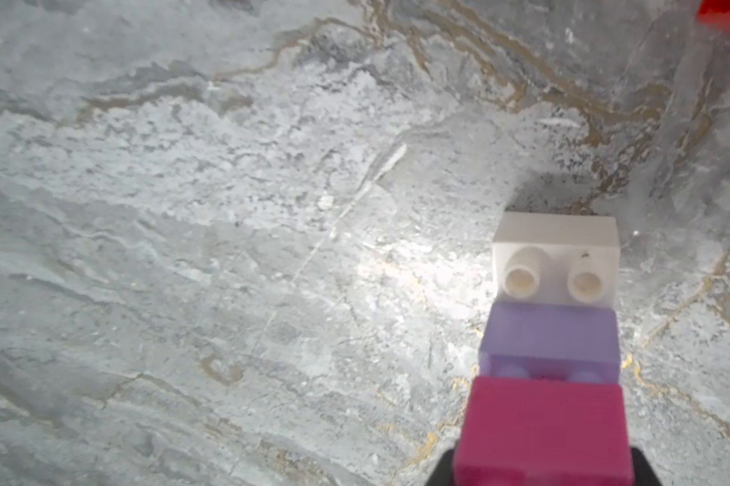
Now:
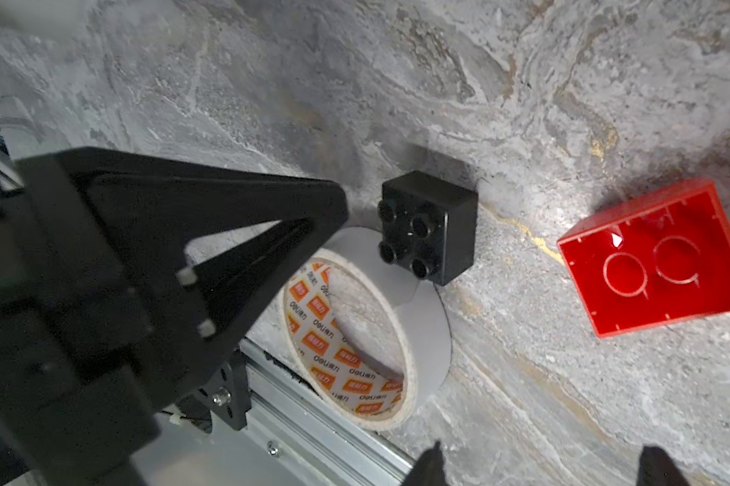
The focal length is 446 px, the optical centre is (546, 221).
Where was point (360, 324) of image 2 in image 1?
out of view
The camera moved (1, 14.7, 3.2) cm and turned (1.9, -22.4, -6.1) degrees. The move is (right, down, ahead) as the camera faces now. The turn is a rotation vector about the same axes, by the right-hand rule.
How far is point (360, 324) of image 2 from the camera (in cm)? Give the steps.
Match in image 1: out of view, so can't triangulate
Depth ~ 23.4 cm
